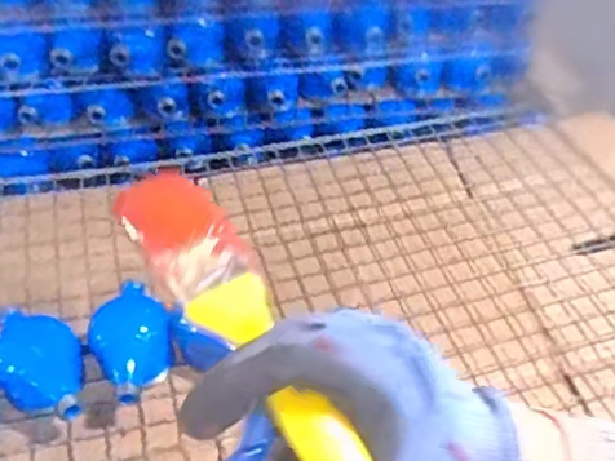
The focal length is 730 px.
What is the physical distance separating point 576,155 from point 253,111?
1.604 ft

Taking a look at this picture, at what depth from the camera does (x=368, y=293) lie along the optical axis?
0.890 m

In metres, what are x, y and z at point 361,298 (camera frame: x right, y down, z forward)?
(0.066, 0.084, 0.884)

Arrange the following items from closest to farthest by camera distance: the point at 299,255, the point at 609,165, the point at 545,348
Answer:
1. the point at 545,348
2. the point at 299,255
3. the point at 609,165

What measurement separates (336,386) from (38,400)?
56.9cm

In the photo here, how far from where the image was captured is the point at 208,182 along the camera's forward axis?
3.461 feet

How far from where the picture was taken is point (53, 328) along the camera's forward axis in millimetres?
793

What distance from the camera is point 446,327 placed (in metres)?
0.829

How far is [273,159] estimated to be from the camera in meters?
1.121

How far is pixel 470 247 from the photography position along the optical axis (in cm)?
90.7

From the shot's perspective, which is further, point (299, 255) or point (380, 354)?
point (299, 255)

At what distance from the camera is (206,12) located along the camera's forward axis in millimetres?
1061

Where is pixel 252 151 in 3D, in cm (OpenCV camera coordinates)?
(-8.0, -11.8, 112.2)

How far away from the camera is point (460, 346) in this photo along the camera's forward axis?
0.805 metres

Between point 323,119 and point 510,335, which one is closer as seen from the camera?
point 510,335

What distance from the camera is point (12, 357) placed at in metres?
0.758

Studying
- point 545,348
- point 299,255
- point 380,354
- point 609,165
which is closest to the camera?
point 380,354

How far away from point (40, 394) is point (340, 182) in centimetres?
48.1

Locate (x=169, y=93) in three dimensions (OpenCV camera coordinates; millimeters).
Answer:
(-195, -198, 1095)

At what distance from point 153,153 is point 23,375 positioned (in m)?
0.467

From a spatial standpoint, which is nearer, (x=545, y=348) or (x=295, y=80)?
(x=545, y=348)

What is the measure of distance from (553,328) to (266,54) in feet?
1.913

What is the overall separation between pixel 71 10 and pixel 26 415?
0.541 metres
